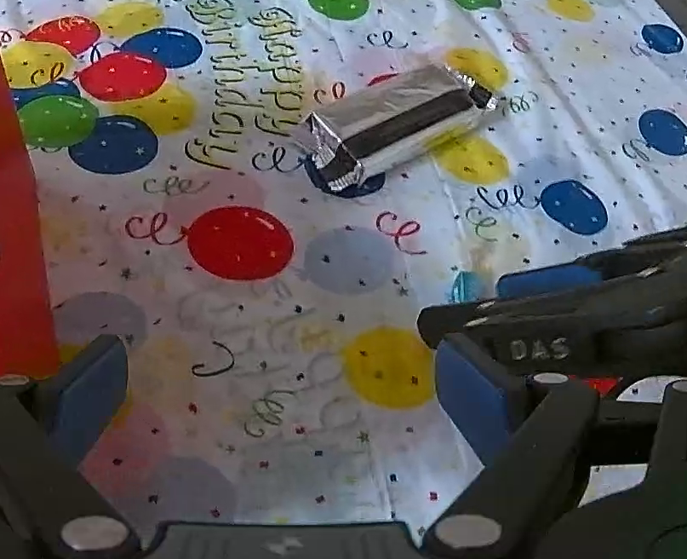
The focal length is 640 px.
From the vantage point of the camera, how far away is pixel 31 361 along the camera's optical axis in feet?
0.656

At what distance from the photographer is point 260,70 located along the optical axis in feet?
1.230

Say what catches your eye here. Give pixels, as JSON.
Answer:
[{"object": "red-and-white box", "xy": [8, 170]}]

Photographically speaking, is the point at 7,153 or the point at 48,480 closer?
the point at 48,480

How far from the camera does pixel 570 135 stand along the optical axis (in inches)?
15.32

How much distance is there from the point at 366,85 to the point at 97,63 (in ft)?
0.554

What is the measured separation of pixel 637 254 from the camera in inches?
9.58

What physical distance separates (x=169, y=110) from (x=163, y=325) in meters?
0.132

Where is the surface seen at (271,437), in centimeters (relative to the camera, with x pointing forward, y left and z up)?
(26.5, 2.9, -6.8)

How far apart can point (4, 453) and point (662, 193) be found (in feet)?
1.340

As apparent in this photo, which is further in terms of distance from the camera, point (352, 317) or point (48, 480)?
point (352, 317)

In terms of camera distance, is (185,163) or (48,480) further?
(185,163)

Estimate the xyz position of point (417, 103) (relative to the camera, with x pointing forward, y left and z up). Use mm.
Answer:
(353, -43, 99)

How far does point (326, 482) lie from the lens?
0.259 m

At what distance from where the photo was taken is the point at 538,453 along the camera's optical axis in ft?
0.255

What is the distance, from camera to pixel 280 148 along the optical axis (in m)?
0.344

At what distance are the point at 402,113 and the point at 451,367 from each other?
0.783ft

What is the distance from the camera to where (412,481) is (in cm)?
26.6
